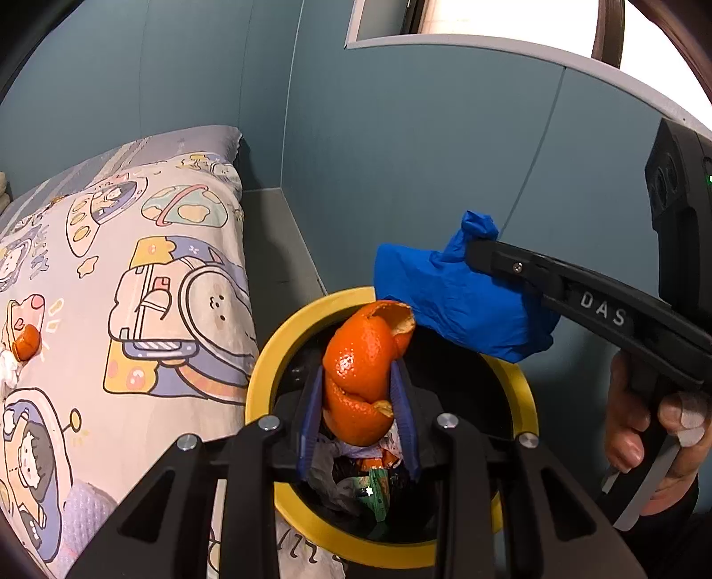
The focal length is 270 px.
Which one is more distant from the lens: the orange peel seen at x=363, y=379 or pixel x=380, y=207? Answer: pixel x=380, y=207
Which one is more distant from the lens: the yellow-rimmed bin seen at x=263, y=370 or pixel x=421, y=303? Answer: the yellow-rimmed bin seen at x=263, y=370
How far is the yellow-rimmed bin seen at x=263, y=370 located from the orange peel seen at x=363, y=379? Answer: 12.6 centimetres
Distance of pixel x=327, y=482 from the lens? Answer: 30.9 centimetres
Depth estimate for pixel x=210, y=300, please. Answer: 30.0 centimetres
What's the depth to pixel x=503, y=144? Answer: 27.0 centimetres
